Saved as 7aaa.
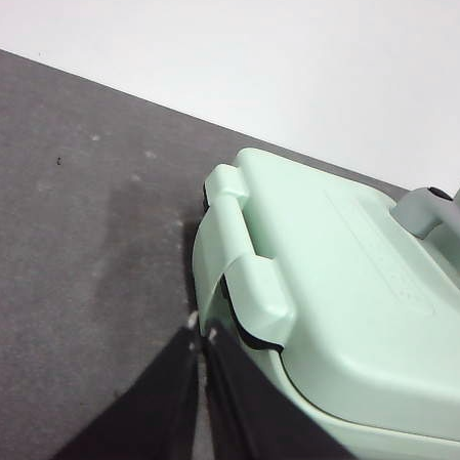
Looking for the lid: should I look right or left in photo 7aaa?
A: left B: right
B
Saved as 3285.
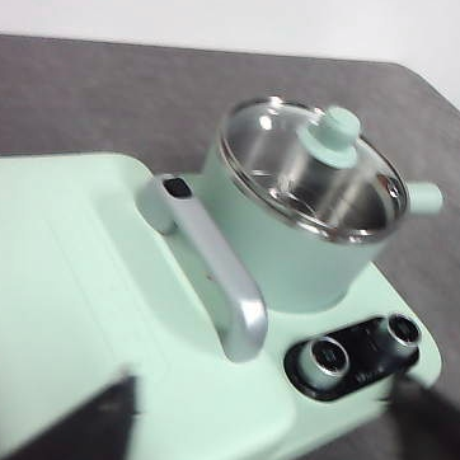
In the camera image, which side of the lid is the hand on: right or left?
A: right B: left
B
